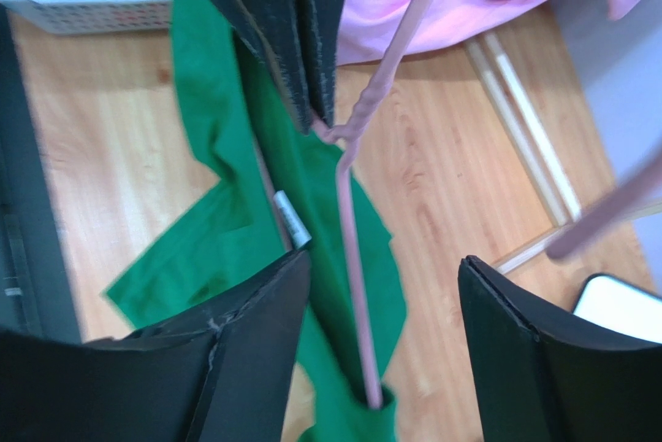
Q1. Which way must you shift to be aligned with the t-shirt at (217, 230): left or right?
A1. left

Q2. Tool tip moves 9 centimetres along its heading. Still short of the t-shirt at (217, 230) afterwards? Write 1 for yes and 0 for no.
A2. 1

